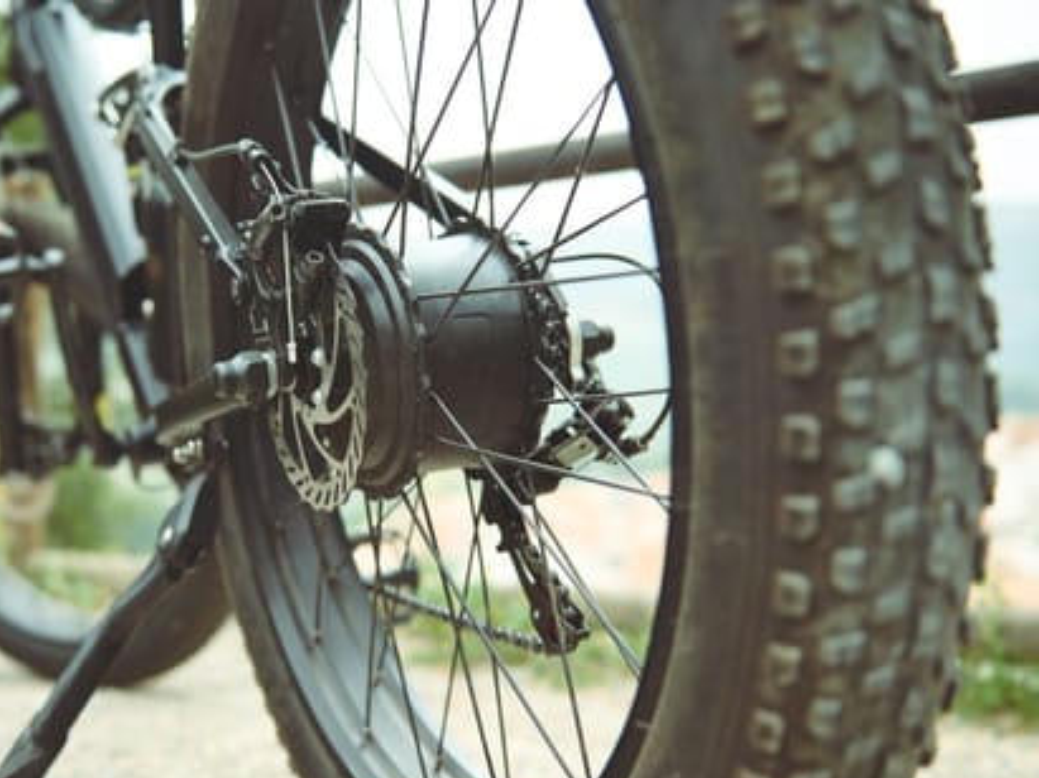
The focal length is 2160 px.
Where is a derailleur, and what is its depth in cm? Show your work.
Position in the image: (532, 564)
Edges: (491, 473), (570, 650)
Size in the image = sqrt((570 - 491)^2 + (650 - 473)^2) = 194 px
Real size ≈ 14.8 cm
Depth = focal length * real size / size in the image = 2160 * 14.8 / 194 = 164.8 cm
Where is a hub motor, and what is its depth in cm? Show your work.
Position in the image: (418, 365)
Edges: (284, 463), (542, 279)
Size in the image = sqrt((542 - 284)^2 + (463 - 279)^2) = 317 px
Real size ≈ 23.6 cm
Depth = focal length * real size / size in the image = 2160 * 23.6 / 317 = 160.8 cm
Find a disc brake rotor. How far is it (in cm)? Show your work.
Position in the image: (324, 405)
Edges: (314, 506), (340, 274)
Size in the image = sqrt((340 - 314)^2 + (506 - 274)^2) = 233 px
Real size ≈ 18.1 cm
Depth = focal length * real size / size in the image = 2160 * 18.1 / 233 = 167.8 cm
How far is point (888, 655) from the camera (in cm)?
129.9
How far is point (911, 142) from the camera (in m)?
1.286
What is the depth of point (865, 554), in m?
1.279
